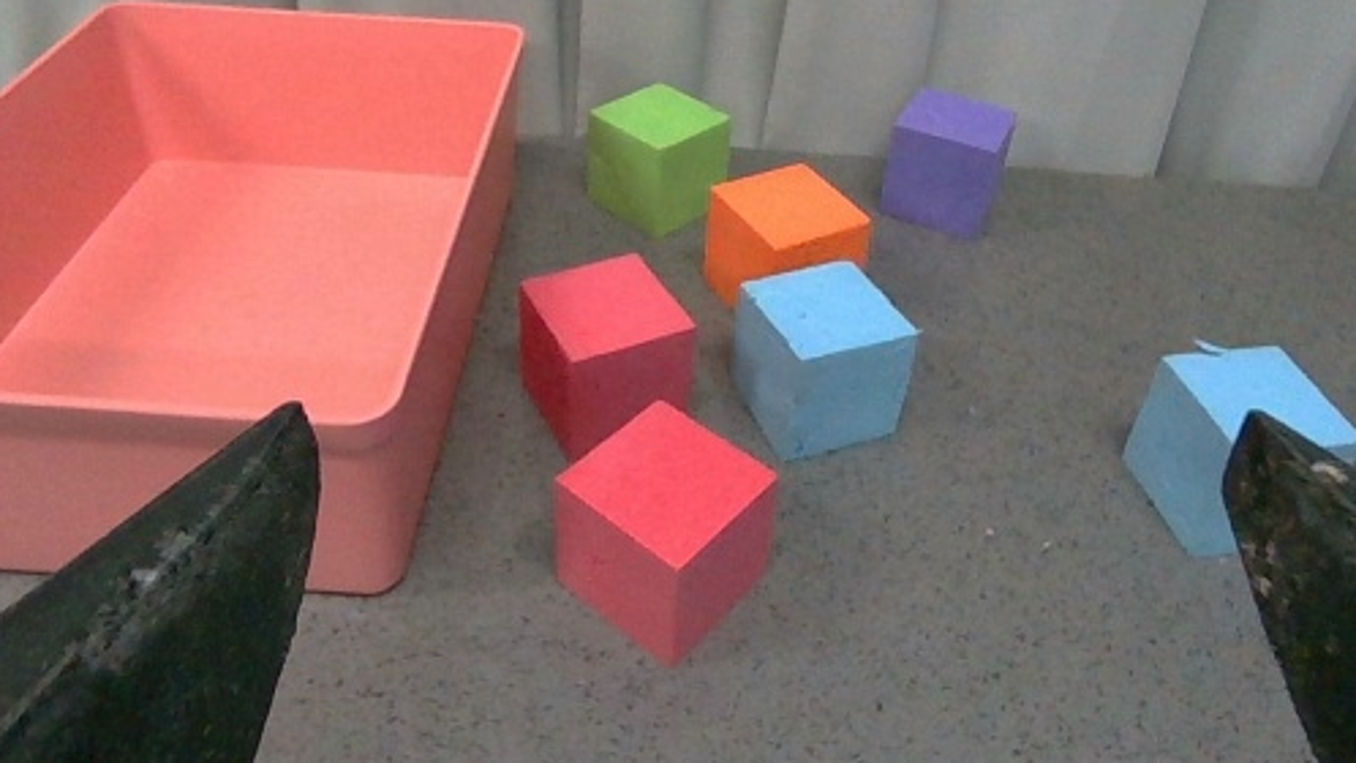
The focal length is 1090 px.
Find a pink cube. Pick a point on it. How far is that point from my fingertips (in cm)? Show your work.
Where the fingertips would meet: pixel (772, 445), depth ≈ 10.2 cm
Pink cube: pixel (668, 505), depth ≈ 38.8 cm
Ahead = object depth - fingertip depth = 38.8 - 10.2 = 28.6 cm
Right of the fingertips ≈ -0.8 cm
Down from the fingertips ≈ 7.3 cm
Straight-line distance = √(ahead² + right² + down²) = √(28.6² + (-0.8)² + 7.3²) = 29.5 cm
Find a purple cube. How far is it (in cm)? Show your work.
Position in the image: (951, 137)
Edges: (930, 223), (963, 97)
Span in the image = √((963 - 930)² + (223 - 97)²) = 130 px
Physical span ≈ 7.9 cm
Distance = focal length · physical span / span in the image = 1090 · 7.9 / 130 = 66.2 cm
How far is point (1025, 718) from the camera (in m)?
0.389
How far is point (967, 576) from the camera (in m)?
0.442
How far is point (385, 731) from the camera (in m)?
0.371
